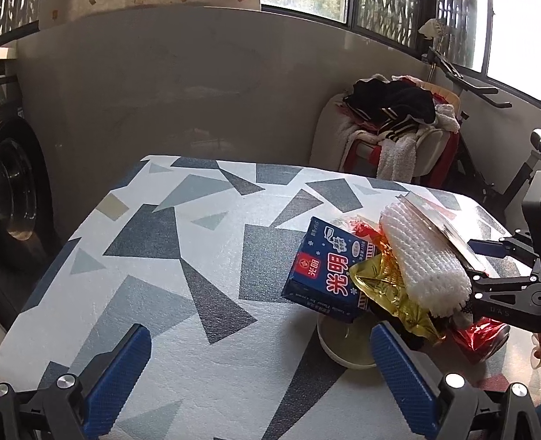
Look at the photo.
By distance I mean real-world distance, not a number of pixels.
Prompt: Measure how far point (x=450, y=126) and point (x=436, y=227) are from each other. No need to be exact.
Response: 106 centimetres

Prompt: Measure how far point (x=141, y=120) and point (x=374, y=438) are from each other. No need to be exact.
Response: 116 centimetres

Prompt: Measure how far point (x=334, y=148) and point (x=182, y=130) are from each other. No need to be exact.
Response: 69 centimetres

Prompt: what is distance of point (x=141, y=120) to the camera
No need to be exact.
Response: 95 centimetres

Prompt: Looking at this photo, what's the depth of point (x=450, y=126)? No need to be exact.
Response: 96 centimetres

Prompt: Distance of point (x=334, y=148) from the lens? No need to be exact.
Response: 123 centimetres

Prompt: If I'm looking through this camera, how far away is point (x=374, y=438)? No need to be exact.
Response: 16 centimetres

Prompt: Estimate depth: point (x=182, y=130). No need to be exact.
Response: 106 centimetres

